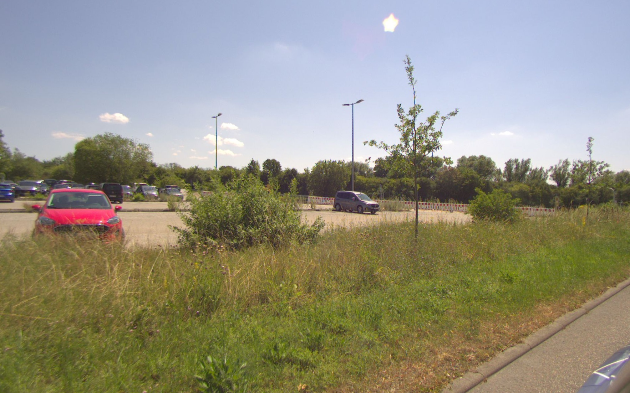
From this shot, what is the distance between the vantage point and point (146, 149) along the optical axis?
5300cm

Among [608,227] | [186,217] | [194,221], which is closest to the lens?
[194,221]

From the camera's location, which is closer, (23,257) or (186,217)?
(23,257)

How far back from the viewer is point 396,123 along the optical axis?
361 inches

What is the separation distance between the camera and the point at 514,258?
25.6ft

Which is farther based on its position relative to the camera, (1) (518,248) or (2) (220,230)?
(1) (518,248)

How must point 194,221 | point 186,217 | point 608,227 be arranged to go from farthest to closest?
point 608,227, point 186,217, point 194,221

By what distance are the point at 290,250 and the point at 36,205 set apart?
21.2 ft

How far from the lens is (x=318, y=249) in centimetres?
684

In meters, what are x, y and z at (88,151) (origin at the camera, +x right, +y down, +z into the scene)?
(-30.36, -5.84, 48.04)

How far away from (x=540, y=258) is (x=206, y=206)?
811cm

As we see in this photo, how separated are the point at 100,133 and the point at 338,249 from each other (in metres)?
55.9

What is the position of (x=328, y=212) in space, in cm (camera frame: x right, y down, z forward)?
(100, 119, 2683)

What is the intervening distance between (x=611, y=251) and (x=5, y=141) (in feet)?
194

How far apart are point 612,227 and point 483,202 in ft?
16.9

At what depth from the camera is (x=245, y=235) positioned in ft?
27.2

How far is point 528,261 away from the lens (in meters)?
7.68

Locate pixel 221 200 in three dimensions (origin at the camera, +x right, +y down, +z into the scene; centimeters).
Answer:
(-248, 10, 950)

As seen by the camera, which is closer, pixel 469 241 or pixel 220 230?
pixel 220 230

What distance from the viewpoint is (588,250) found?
9474 millimetres

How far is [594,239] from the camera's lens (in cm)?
1144

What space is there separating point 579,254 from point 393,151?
5.28 m

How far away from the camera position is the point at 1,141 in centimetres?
4319
